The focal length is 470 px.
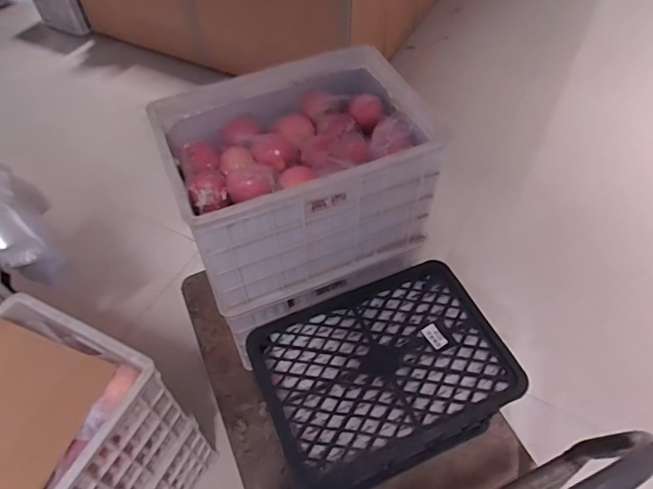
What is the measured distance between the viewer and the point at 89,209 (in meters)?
1.681

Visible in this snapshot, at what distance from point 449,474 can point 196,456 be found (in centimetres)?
62.4

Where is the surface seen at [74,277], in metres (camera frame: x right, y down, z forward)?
(-0.834, 0.109, 1.548)

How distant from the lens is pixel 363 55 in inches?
41.27

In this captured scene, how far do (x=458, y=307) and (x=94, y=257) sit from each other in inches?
48.89

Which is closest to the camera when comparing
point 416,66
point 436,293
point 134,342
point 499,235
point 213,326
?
point 436,293

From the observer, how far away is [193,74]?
2.563 metres

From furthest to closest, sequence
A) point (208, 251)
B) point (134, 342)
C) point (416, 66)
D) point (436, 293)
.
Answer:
1. point (416, 66)
2. point (134, 342)
3. point (436, 293)
4. point (208, 251)

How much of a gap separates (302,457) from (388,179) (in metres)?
0.541

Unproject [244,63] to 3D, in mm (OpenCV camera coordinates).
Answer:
(-433, -954, 2482)

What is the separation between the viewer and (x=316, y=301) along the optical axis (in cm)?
112.3

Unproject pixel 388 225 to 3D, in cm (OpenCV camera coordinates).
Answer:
(13.2, -3.9, 100.6)

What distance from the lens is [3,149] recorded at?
4.979ft

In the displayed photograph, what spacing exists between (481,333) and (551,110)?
1.419 m

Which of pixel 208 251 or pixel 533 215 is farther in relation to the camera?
pixel 533 215

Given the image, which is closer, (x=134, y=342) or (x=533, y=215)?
(x=134, y=342)

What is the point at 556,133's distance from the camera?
1.981 meters

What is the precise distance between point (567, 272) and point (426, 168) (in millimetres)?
1140

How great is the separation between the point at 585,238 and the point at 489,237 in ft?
1.175

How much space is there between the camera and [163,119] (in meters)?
0.952

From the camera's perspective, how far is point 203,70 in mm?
2622

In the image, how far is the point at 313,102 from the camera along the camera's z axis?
105.2 centimetres
